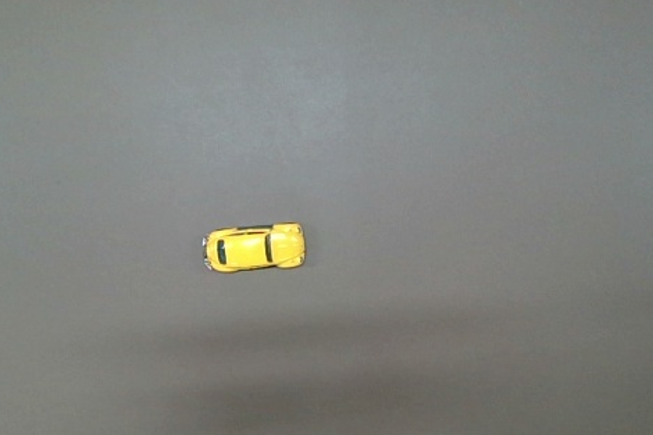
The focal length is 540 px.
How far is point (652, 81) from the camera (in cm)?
56.2
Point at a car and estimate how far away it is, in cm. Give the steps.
Pixel: (254, 249)
Opposite edges: (205, 251), (304, 244)
Apparent span = sqrt((304 - 205)^2 + (251 - 244)^2) = 99 px
Real span: about 10.7 cm
Distance = focal length * real span / apparent span = 540 * 10.7 / 99 = 58.4 cm
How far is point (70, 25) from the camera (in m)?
0.561
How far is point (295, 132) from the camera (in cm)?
57.6
